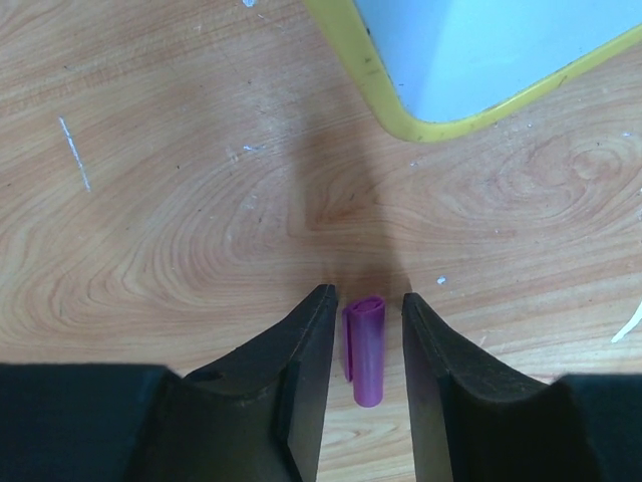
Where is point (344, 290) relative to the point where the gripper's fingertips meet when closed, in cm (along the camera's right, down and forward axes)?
(-0.8, -0.3, 0.1)

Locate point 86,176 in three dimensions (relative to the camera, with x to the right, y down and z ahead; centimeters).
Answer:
(-7.3, -2.0, 14.4)

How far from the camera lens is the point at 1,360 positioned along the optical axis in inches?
7.09

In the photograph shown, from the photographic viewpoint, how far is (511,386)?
69mm

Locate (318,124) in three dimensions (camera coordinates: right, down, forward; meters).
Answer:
(0.000, -0.035, 0.130)

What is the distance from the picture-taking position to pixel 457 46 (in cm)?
6.9

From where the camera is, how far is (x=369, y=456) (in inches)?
6.96

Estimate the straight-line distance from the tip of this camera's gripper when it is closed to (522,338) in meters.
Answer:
0.06

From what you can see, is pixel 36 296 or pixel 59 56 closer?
pixel 59 56

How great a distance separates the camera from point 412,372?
0.11 meters

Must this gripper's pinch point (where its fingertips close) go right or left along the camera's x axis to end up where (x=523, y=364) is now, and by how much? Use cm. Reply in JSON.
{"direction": "right", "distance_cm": 5.9}

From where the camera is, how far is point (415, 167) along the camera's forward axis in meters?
0.13

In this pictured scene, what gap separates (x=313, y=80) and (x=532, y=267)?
93 millimetres

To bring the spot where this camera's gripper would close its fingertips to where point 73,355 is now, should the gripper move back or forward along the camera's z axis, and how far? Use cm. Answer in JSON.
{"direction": "forward", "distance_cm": 2.2}

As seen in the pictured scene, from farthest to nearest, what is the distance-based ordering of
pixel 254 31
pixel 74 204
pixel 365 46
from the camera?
1. pixel 74 204
2. pixel 254 31
3. pixel 365 46

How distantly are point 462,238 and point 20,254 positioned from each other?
14.8cm

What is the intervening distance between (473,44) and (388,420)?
0.14 meters

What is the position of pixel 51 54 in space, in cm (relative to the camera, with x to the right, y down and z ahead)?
(-7.6, -5.3, 13.1)

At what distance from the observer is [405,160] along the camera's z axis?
0.13m

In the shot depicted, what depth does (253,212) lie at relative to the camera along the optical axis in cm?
14.2

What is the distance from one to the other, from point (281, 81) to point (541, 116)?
0.253ft

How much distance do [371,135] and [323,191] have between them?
23 mm

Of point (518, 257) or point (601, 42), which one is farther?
point (518, 257)

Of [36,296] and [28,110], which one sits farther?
[36,296]

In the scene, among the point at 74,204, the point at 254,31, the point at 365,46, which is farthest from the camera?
the point at 74,204

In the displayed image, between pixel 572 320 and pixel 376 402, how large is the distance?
0.08 m

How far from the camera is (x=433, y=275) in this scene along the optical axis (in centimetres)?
14.4
